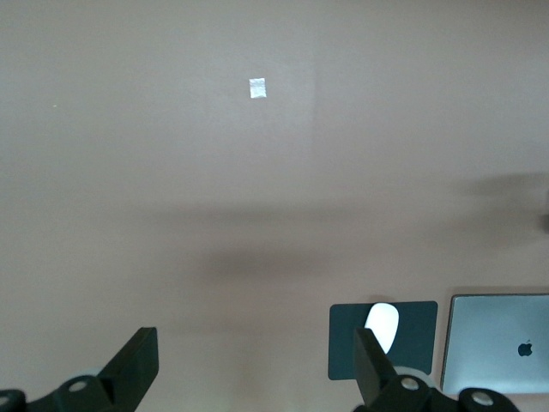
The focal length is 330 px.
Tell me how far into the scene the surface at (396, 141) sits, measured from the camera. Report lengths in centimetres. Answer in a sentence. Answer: In camera coordinates, the surface at (396, 141) has a depth of 56.0 cm.
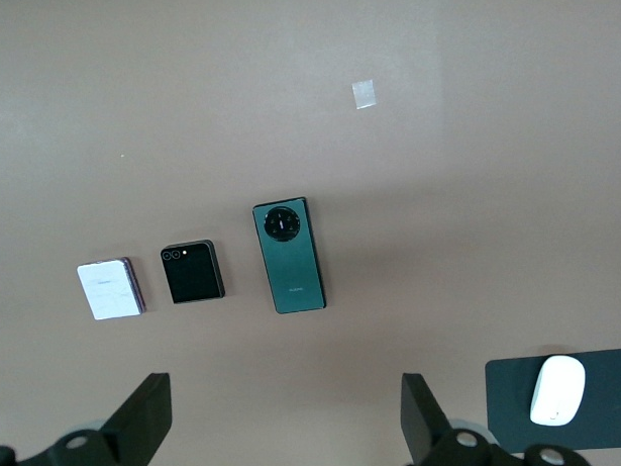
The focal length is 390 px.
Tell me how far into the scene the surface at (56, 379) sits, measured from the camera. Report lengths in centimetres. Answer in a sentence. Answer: In camera coordinates, the surface at (56, 379) has a depth of 61.8 cm.
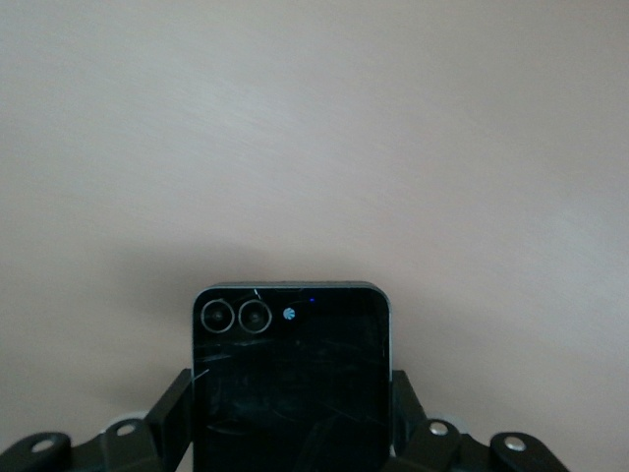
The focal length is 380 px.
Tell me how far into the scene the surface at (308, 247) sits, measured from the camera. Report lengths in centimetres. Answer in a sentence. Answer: In camera coordinates, the surface at (308, 247) has a depth of 20.1 cm.
